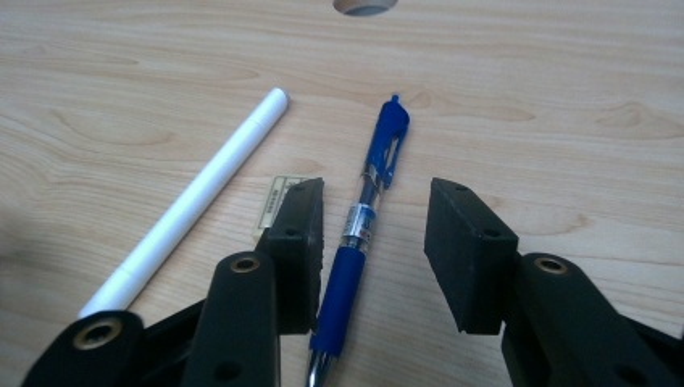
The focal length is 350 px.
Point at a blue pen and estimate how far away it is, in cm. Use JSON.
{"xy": [326, 344], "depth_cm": 11.6}
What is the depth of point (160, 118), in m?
0.211
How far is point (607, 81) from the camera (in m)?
0.188
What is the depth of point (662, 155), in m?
0.157
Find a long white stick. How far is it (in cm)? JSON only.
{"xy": [115, 295], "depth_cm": 13.5}
